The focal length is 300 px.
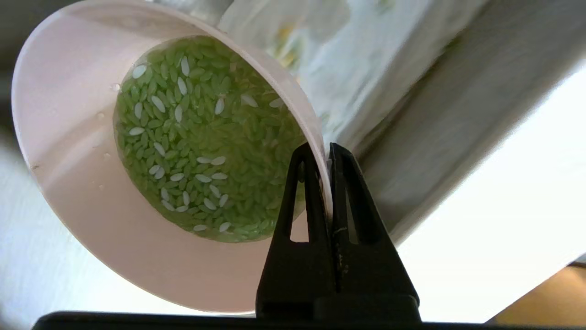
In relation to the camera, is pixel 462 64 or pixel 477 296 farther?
pixel 462 64

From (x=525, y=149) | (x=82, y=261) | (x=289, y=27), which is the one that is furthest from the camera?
(x=289, y=27)

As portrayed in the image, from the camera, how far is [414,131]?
0.38 m

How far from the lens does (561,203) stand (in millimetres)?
195

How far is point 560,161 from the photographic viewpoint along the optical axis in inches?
7.39

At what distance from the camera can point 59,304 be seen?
33.7 centimetres

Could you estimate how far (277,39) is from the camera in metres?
0.39

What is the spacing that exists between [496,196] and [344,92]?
0.802ft

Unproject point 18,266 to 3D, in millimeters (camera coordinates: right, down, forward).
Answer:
(-309, 114, 331)

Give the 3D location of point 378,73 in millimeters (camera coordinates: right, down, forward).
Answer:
(111, -122, 393)

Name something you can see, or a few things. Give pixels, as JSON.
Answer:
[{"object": "small pale pink-cream bowl", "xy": [91, 193]}]

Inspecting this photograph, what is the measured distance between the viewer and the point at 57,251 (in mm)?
312

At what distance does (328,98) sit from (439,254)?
0.25 meters

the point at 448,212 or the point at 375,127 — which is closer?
the point at 448,212

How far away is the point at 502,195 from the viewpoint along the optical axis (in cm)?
19.7

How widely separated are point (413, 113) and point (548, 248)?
22.2 cm

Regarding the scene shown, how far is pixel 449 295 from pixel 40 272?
1.355 ft

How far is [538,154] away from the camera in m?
0.19
